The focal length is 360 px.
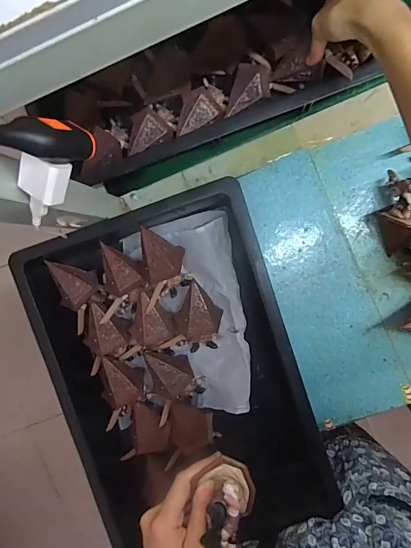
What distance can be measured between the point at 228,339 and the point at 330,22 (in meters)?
0.390

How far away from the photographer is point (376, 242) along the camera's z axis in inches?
20.14

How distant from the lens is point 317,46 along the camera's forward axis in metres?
0.394

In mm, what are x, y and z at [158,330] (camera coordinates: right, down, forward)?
(-64, 78, 497)

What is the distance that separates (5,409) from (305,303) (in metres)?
1.350

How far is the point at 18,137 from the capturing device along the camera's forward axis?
0.232 metres

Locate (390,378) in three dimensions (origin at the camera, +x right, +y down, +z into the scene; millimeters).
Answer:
(269, 153, 522)

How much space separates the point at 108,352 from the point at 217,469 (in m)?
0.230

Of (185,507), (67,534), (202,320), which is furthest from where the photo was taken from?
(67,534)

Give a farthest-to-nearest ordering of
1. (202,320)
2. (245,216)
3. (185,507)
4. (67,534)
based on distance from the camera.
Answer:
(67,534) → (202,320) → (245,216) → (185,507)

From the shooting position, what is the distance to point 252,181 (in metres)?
0.521

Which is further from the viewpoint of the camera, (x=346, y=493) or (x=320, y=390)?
(x=320, y=390)

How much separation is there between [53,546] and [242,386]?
1.360 metres

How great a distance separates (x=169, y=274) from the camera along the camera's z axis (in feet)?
1.583

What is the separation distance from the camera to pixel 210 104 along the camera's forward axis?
490mm

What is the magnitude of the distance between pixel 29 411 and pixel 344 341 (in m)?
1.335

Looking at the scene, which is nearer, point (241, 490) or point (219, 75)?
point (241, 490)

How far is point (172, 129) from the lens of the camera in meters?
0.505

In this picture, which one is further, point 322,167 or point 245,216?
point 322,167

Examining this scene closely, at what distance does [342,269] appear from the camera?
0.521m

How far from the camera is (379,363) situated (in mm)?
523

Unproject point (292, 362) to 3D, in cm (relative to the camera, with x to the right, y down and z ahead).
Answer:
(11.0, 11.1, 45.4)

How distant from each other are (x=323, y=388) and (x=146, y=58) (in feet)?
1.754
